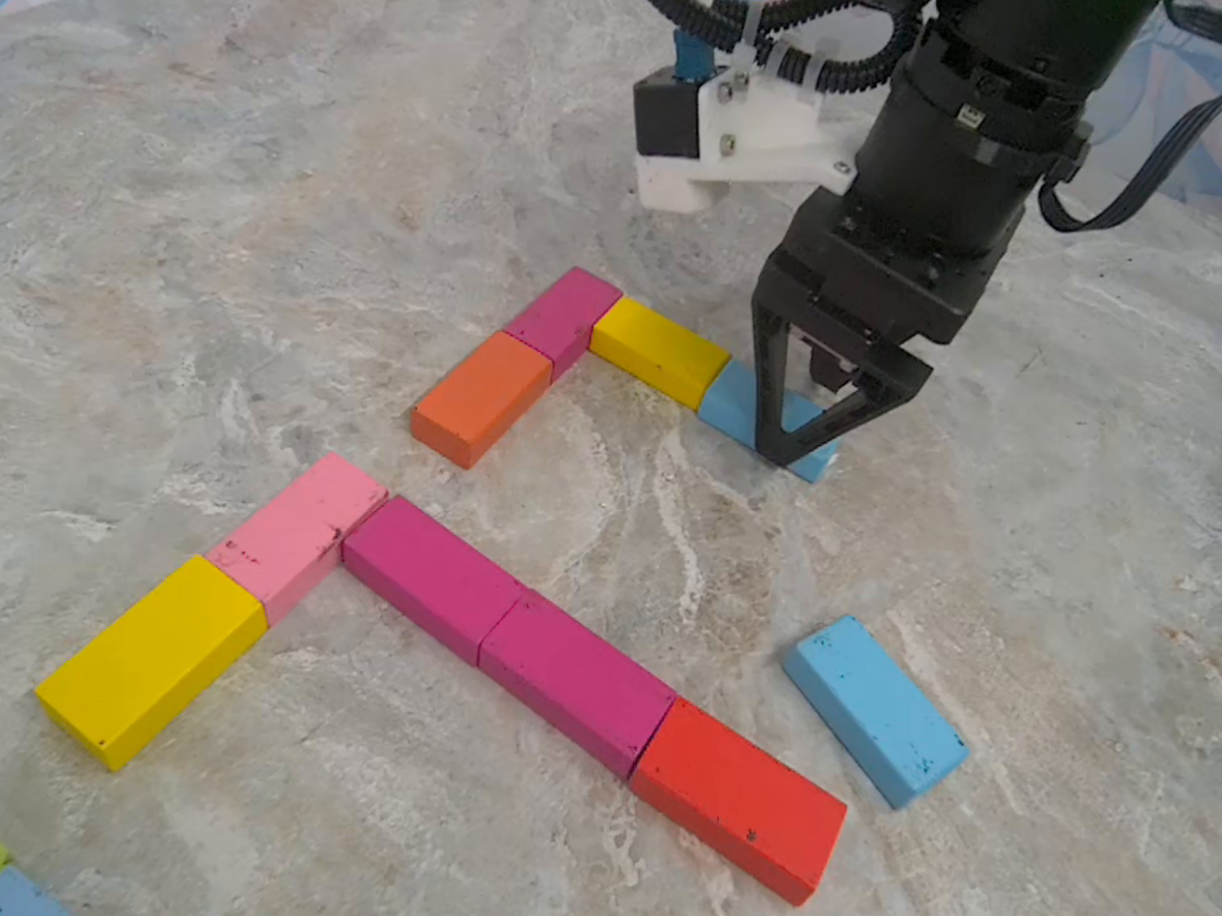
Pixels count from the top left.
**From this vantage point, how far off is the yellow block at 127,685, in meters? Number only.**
0.263

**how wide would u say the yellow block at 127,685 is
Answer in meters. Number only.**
0.033

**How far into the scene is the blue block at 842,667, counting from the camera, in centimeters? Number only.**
30.2

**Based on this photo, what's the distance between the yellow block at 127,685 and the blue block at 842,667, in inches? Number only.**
8.9

